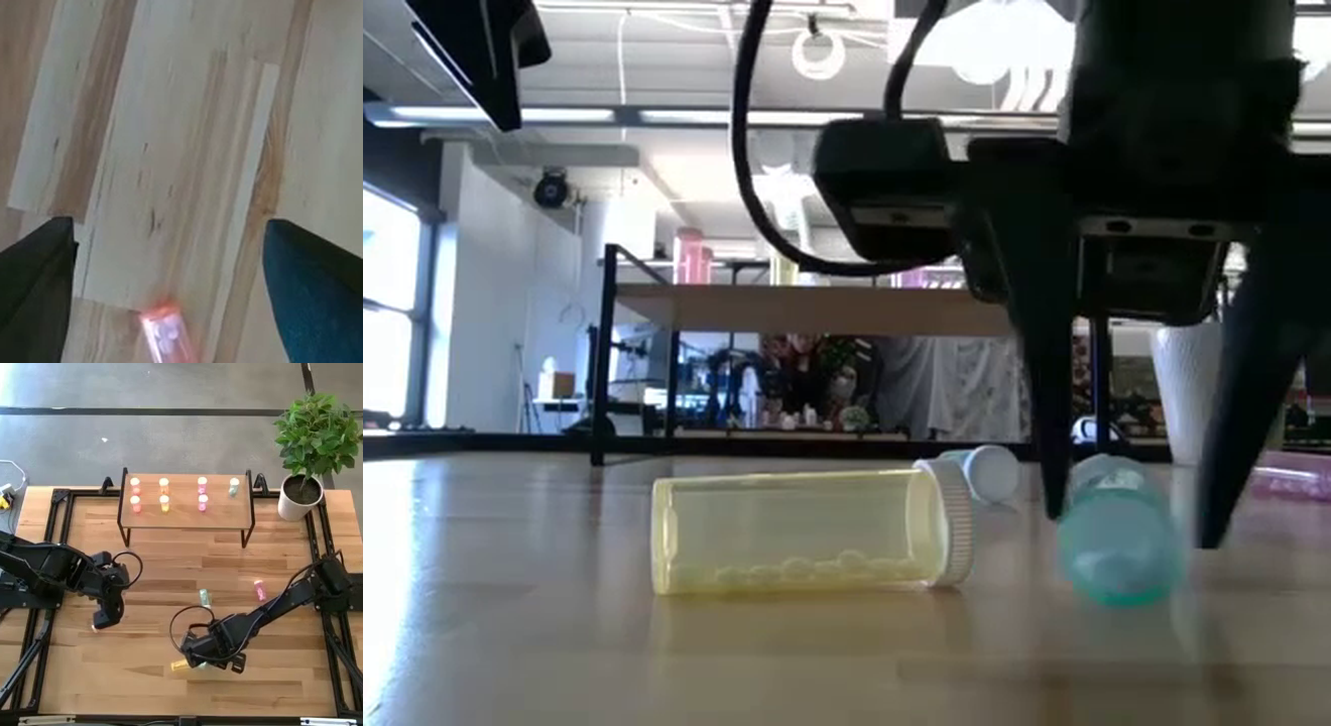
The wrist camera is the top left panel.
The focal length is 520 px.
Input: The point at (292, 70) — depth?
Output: Roughly 11.9 inches from the viewpoint.
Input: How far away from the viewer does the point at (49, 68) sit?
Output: About 11.2 inches from the camera.
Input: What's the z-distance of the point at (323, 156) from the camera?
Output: 12.1 inches or so.
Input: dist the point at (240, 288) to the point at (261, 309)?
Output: Best guess: 0.7 inches.
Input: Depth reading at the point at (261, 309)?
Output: Its depth is about 12.0 inches.
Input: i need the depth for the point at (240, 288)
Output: About 11.9 inches from the camera.
